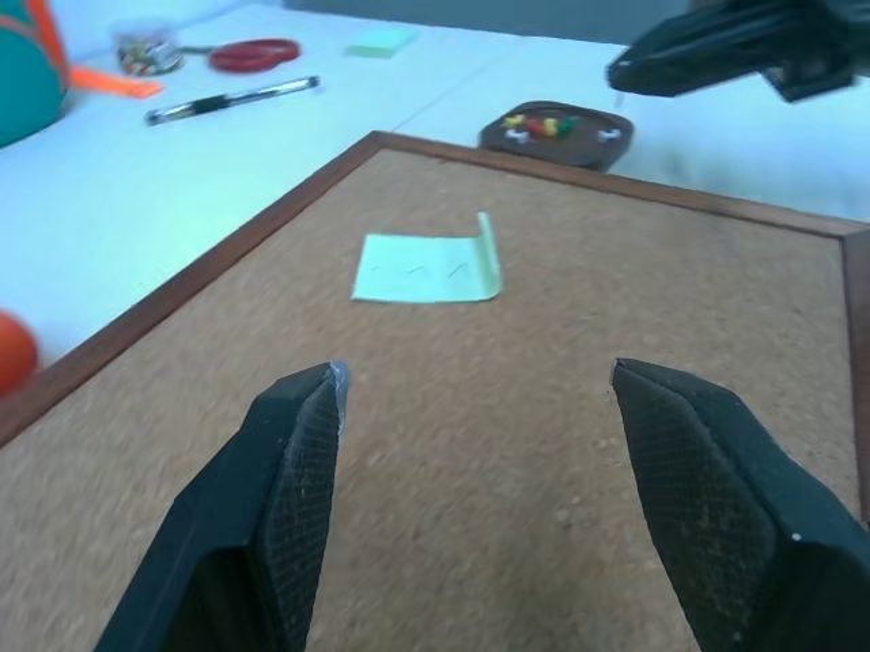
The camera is 0.157 m above the tabletop.
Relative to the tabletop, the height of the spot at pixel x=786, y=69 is 0.079 m.
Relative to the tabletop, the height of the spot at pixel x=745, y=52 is 0.087 m.
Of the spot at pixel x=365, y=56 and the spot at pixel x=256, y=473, the spot at pixel x=256, y=473 is higher.
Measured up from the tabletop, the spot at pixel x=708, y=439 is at 0.097 m.
